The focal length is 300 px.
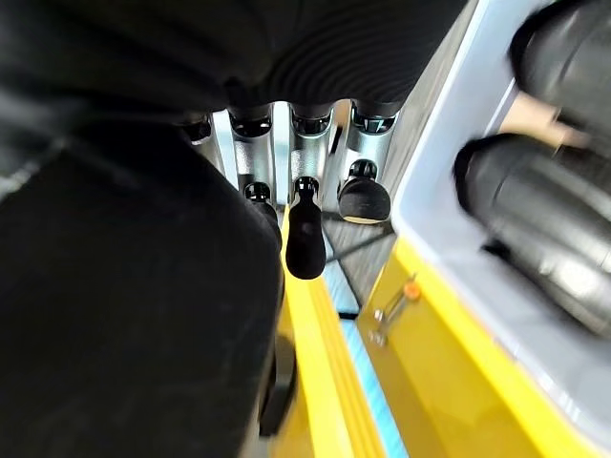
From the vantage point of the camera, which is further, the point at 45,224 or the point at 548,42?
the point at 548,42

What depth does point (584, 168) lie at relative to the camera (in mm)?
259

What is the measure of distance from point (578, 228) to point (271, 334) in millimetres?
328

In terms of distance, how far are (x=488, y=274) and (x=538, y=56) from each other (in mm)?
222

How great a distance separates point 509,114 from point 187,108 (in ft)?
1.290

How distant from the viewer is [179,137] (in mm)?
63

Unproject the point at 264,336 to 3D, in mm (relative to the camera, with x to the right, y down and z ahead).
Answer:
(-5, 19, 60)

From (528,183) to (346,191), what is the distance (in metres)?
0.285

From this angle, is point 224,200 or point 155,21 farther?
point 224,200

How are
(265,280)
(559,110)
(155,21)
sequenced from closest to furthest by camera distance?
(155,21) → (265,280) → (559,110)

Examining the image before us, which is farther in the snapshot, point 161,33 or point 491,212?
point 491,212

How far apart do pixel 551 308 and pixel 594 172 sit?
0.128m

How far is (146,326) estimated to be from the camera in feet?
0.157

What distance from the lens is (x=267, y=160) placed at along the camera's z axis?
0.134 metres

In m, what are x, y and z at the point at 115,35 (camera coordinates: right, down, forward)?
(-0.024, -0.029, 0.042)

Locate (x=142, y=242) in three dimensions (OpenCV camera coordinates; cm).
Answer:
(-2.6, 0.0, 5.3)

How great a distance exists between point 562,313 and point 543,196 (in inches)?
4.40

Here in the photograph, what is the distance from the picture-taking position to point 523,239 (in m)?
0.313

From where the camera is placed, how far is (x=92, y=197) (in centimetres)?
5.3

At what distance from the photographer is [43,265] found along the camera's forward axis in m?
0.045

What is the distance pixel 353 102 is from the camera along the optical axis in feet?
0.340

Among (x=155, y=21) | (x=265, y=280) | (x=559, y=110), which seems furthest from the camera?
(x=559, y=110)

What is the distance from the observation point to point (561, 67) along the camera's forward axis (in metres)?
0.274
